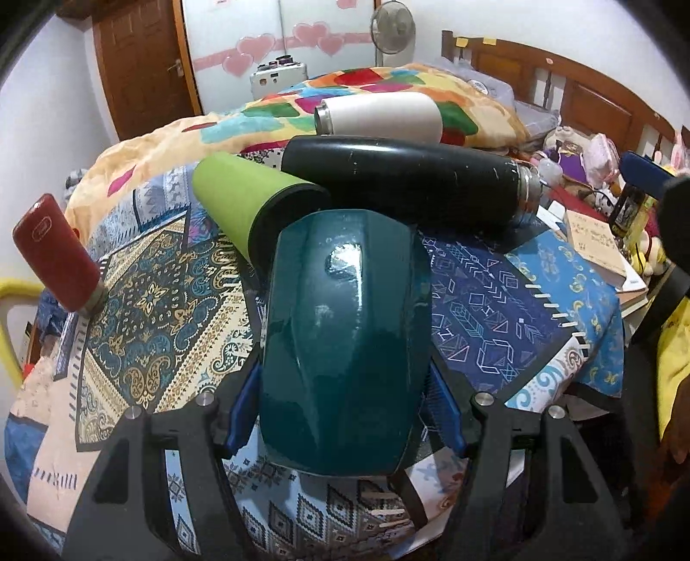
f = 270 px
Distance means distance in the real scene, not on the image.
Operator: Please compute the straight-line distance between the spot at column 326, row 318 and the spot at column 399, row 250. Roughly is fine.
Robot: approximately 3 cm
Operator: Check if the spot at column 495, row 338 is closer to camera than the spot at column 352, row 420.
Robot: no
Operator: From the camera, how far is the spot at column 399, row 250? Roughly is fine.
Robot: approximately 9 cm
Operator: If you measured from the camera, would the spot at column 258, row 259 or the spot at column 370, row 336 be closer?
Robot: the spot at column 370, row 336
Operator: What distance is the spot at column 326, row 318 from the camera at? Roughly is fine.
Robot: approximately 8 cm
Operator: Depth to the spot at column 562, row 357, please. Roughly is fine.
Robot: approximately 12 cm
